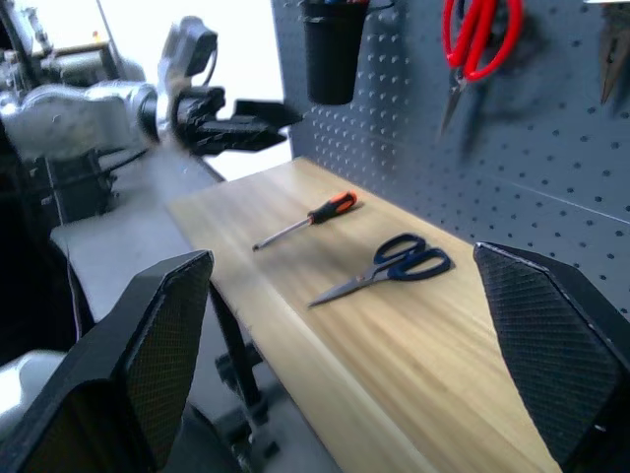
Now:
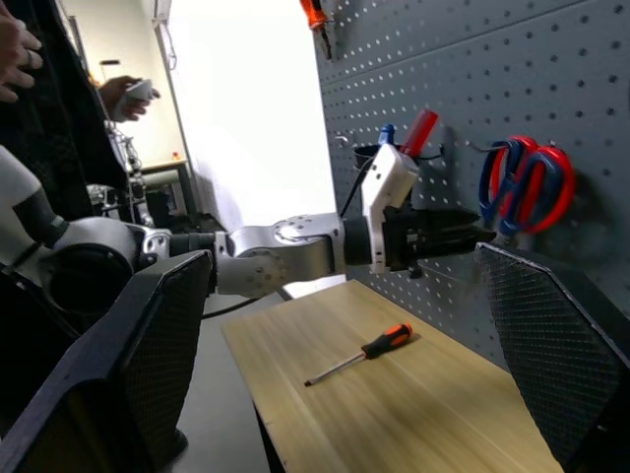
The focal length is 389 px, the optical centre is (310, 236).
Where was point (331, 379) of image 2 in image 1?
[278, 243]
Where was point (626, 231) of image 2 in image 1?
[561, 73]
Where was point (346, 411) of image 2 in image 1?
[293, 267]
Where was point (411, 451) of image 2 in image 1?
[353, 293]
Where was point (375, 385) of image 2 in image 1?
[320, 245]
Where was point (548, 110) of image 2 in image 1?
out of view
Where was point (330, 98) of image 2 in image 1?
out of view
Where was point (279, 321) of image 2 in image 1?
[224, 197]
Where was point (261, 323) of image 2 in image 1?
[206, 200]
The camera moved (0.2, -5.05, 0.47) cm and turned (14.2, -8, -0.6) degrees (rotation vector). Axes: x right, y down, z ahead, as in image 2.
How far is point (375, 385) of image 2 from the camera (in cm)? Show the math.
In image 1: (320, 245)
Lens distortion: small
Without the rotation = (320, 245) rotated by (-14.2, 8, 0.6) degrees = (376, 345)
Shift in y = 345 − 385 = -40 px
Pixels from centre = 345 − 236 = 109 px
Depth = (focal length × move down − pixels from centre × move ahead) ÷ shift = (389 × (-5.05) − 109 × 0.47) ÷ (-40) = (-1964.45 − 51.23) ÷ (-40) = -2015.68 ÷ (-40) = 50.4 cm
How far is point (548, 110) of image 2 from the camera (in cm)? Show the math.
In image 1: out of view, so can't triangulate
Estimated depth ≈ 33.7 cm
